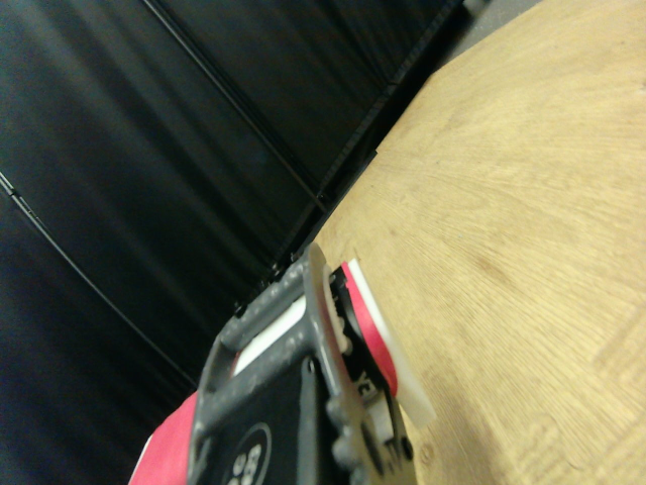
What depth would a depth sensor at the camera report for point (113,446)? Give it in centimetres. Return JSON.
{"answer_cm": 60.0}
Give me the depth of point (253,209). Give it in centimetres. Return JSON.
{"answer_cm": 64.9}
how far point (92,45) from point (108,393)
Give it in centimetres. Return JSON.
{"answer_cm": 67.9}
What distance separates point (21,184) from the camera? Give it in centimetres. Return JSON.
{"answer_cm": 54.8}
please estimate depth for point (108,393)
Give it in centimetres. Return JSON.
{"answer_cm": 59.1}
